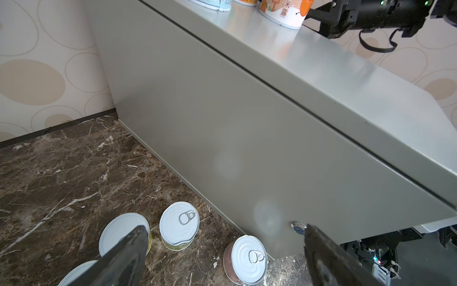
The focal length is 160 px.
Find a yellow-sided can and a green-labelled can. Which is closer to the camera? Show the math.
Yellow-sided can: pixel (113, 230), depth ≈ 27.6 cm
Green-labelled can: pixel (179, 224), depth ≈ 31.0 cm
Depths: 27.6 < 31.0
Answer: yellow-sided can
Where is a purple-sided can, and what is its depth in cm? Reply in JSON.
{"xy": [249, 257], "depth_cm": 30.9}
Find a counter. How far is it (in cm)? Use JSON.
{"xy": [247, 124], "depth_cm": 20.1}
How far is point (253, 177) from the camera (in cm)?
24.8
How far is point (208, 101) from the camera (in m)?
0.219
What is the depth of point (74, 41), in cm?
36.6
